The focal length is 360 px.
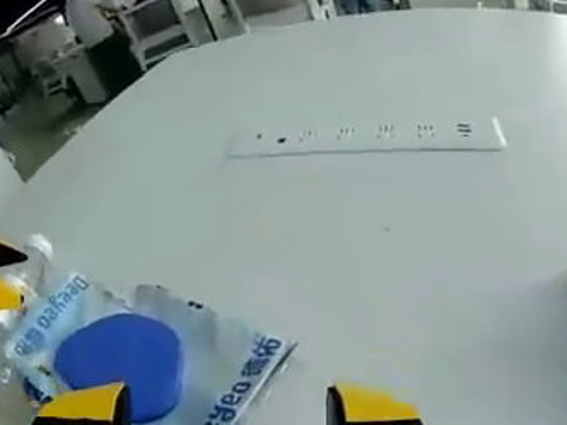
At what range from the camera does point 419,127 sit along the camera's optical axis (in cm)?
34.9

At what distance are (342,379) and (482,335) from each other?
8.7 cm

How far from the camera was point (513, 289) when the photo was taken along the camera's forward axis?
0.638 feet

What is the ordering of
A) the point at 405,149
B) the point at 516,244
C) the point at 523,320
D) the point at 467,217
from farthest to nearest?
the point at 405,149
the point at 467,217
the point at 516,244
the point at 523,320

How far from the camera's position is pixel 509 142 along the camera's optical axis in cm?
29.7

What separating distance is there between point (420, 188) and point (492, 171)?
2.84 inches

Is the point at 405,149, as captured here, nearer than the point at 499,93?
Yes

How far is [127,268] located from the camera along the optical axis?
11.69 inches

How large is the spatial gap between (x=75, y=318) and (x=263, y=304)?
150 mm

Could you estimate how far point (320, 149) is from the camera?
36.0 centimetres

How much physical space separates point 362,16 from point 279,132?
547mm

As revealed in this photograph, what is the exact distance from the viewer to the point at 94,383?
18.5cm

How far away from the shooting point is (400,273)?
22.9 cm

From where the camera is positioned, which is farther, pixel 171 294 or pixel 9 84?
pixel 9 84

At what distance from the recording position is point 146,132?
20.84 inches

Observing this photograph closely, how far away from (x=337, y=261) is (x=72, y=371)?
7.83 inches

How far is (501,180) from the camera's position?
0.871ft

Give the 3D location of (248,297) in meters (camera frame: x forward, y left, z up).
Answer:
(0.245, 0.023, -0.059)

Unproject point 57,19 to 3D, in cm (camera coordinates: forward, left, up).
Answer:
(386.5, 307.7, 285.6)

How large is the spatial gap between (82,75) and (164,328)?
4.319 m

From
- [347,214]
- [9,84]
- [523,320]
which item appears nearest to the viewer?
[523,320]

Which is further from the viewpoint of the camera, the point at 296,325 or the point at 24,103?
the point at 24,103

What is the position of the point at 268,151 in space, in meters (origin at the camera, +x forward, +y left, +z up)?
(0.383, 0.015, 0.066)
